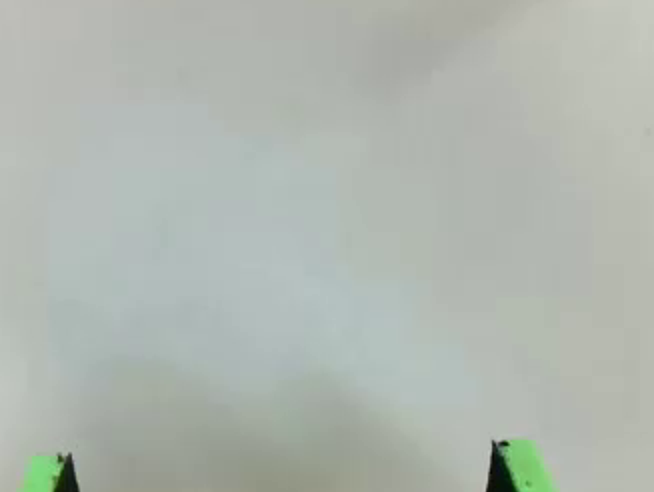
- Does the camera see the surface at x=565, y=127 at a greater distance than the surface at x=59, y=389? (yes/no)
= yes
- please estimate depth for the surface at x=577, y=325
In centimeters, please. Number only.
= 27.7
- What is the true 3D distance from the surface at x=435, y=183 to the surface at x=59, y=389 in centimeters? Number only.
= 15.4
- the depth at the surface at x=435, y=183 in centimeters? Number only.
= 27.1
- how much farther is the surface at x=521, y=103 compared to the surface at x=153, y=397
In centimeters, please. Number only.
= 4.8
